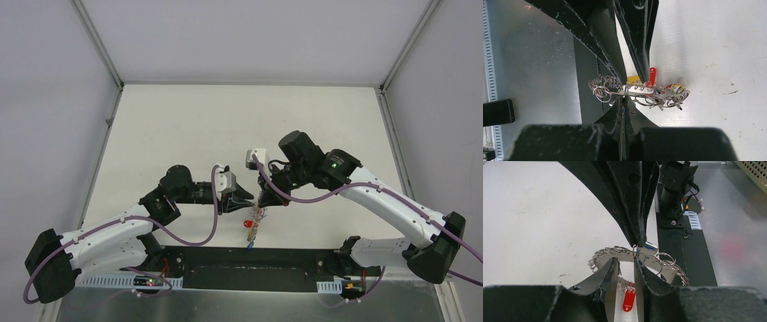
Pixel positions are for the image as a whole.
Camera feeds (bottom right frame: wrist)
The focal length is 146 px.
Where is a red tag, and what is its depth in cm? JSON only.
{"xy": [628, 301], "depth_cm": 30.3}
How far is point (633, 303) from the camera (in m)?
0.312
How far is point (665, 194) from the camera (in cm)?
41.3
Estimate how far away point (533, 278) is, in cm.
34.2
